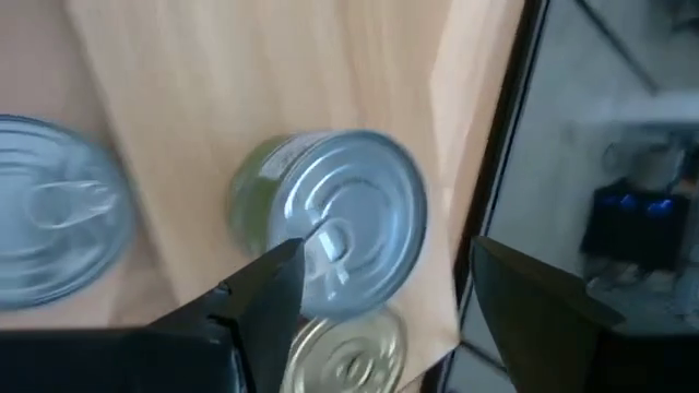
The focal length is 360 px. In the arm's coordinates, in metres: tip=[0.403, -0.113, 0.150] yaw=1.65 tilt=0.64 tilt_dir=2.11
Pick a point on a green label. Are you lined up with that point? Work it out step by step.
Green label: at (253, 199)
Spot straight below the gripper: (307, 231)
Offset right in the image ≈ -0.010 m
Offset up in the image ≈ 0.011 m
Image right, in the arm's axes = (cos(yaw), sin(yaw)) = (cos(1.65), sin(1.65)) = (-0.079, 0.997)
Image up, in the arm's axes = (-sin(yaw), cos(yaw)) = (-0.997, -0.079)
Move = offset right · image right + offset up · image up = -0.010 · (-0.079, 0.997) + 0.011 · (-0.997, -0.079) = (-0.010, -0.011) m
Goal = tip + move = (0.403, -0.113) + (-0.010, -0.011) = (0.393, -0.124) m
Length of the move = √((-0.010)² + (-0.011)²) = 0.015 m
Lined up (within 0.02 m)? 0.015 < 0.02, so yes
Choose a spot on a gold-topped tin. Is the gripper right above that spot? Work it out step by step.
Gold-topped tin: at (352, 355)
Spot straight below the gripper: (307, 231)
Offset right in the image ≈ 0.045 m
Offset up in the image ≈ -0.084 m
Image right, in the arm's axes = (cos(yaw), sin(yaw)) = (cos(1.65), sin(1.65)) = (-0.079, 0.997)
Image up, in the arm's axes = (-sin(yaw), cos(yaw)) = (-0.997, -0.079)
Move = offset right · image right + offset up · image up = 0.045 · (-0.079, 0.997) + (-0.084) · (-0.997, -0.079) = (0.080, 0.052) m
Goal = tip + move = (0.403, -0.113) + (0.080, 0.052) = (0.483, -0.061) m
Length of the move = √(0.080² + 0.052²) = 0.095 m
Lined up (within 0.02 m)? 0.095 ≥ 0.02, so no
